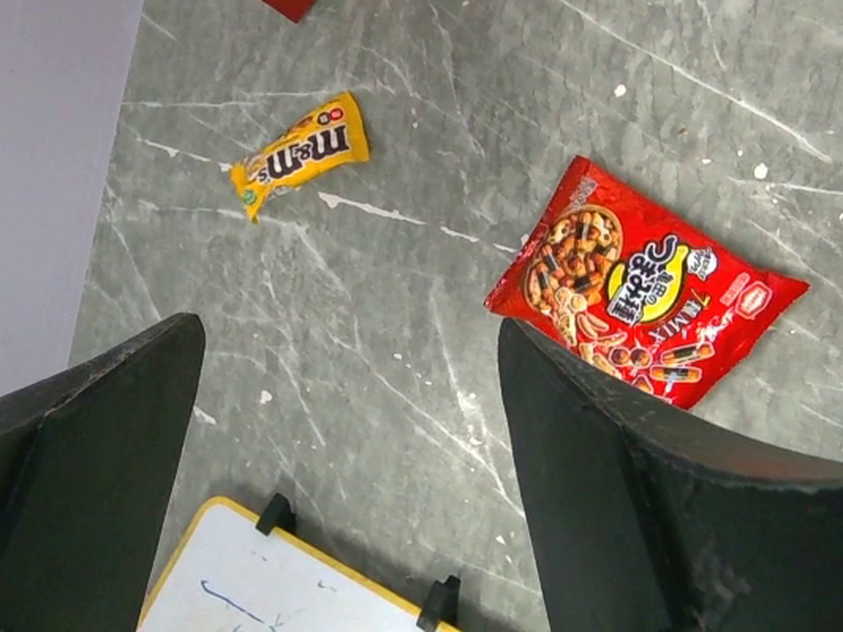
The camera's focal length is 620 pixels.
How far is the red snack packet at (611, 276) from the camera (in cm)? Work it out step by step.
Actual span ~ 13.7 cm
Edge pixels: (534, 232), (747, 353)
Apparent span = sqrt((747 - 534)**2 + (353 - 232)**2) = 245 px
Distance from the camera = focal length * actual span / apparent span = 620 * 13.7 / 245 = 34.7 cm
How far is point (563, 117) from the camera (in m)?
0.408
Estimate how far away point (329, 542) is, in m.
0.492
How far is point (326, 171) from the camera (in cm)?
50.3
